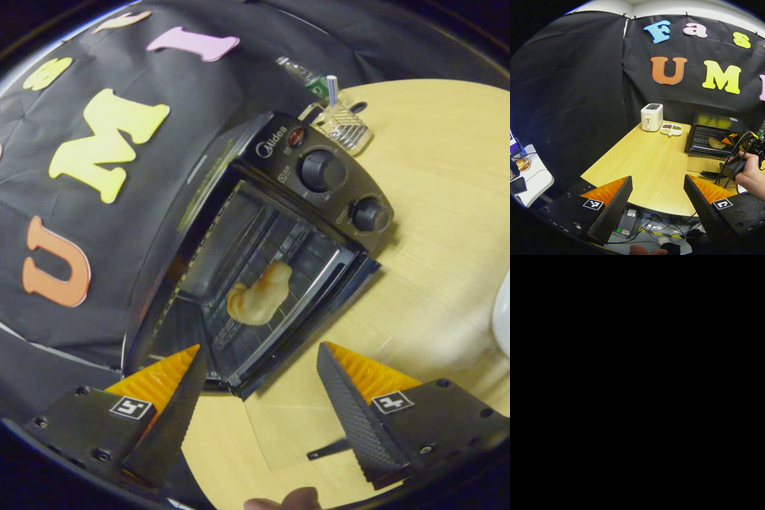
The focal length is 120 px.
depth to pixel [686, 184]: 12 centimeters
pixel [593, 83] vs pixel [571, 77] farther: pixel [593, 83]
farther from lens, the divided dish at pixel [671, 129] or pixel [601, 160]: the divided dish at pixel [671, 129]
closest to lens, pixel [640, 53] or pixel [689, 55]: pixel [689, 55]
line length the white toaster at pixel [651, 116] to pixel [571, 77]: 58 centimeters
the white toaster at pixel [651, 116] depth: 66 centimeters
